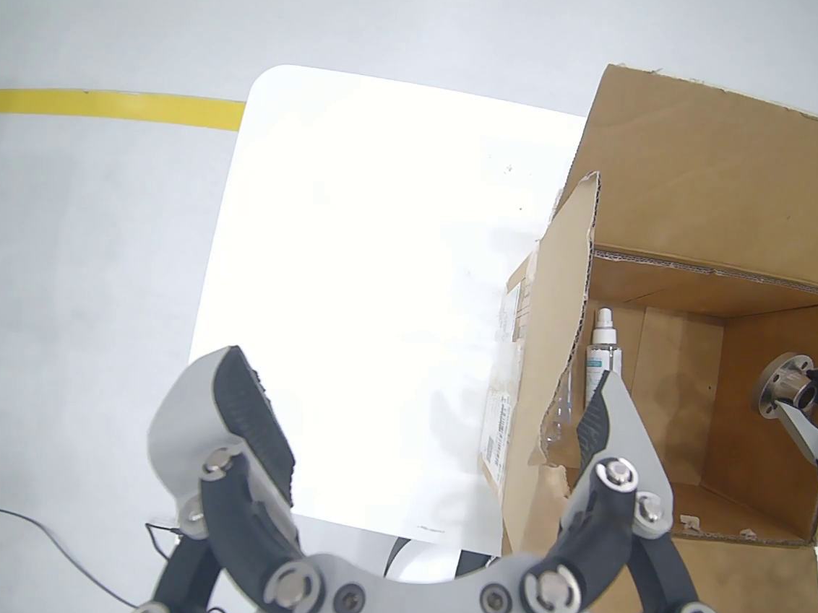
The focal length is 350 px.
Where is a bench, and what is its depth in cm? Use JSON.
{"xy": [353, 299], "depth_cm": 44.9}
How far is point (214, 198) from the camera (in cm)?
107.2
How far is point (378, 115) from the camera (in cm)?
44.9
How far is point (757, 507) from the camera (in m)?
0.348
